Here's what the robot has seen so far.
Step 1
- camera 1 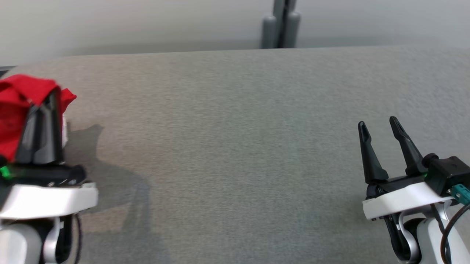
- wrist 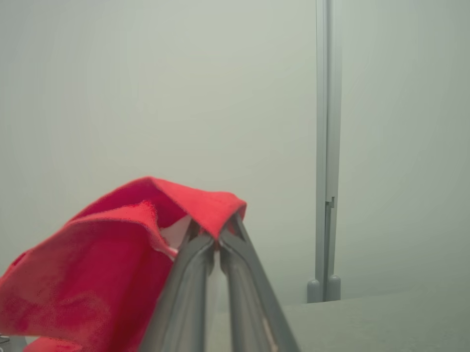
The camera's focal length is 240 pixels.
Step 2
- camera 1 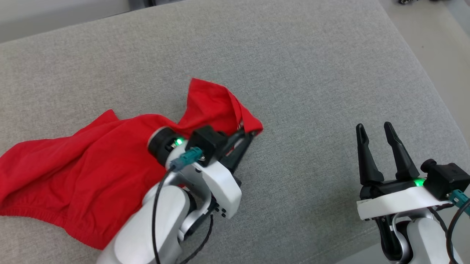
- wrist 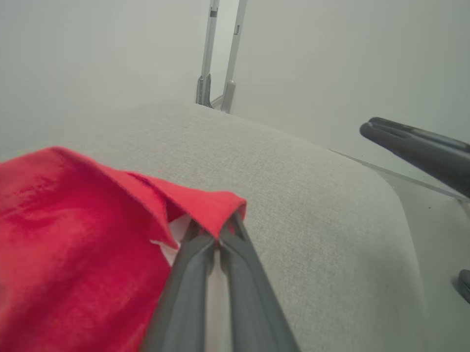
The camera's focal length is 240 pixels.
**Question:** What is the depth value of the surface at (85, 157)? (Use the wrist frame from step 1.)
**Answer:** 62.4 cm

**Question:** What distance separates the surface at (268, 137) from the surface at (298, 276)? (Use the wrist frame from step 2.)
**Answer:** 27.0 cm

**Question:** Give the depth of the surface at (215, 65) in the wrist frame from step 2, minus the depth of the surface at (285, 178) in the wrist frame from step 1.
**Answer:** 35.1 cm

